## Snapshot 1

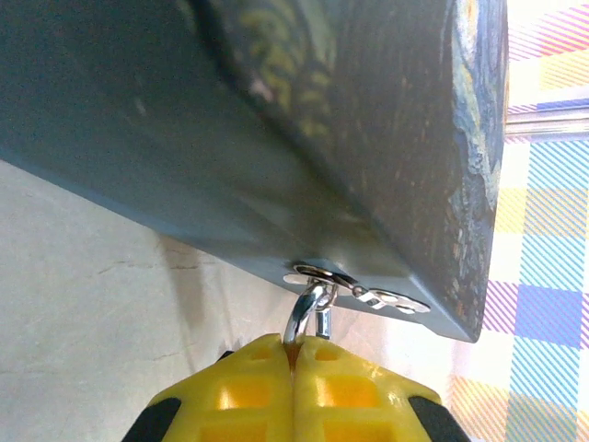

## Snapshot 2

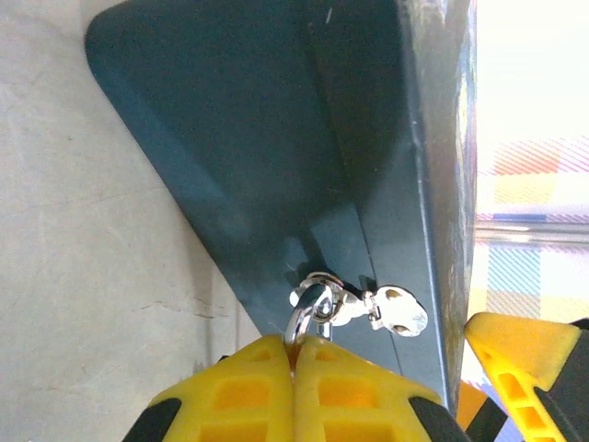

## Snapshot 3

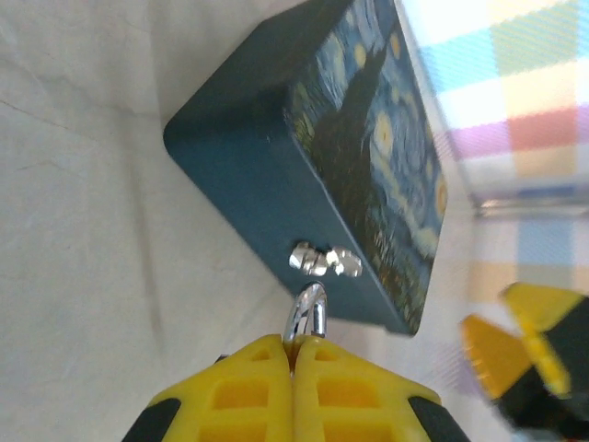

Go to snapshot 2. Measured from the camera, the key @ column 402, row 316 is 10.3 centimetres away.
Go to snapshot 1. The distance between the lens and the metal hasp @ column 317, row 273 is 9.9 centimetres.
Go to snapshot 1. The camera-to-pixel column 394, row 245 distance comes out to 6.9 centimetres.
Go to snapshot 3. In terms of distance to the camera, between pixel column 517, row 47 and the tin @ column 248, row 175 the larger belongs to pixel column 517, row 47.
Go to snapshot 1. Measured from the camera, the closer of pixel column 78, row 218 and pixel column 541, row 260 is pixel column 78, row 218.
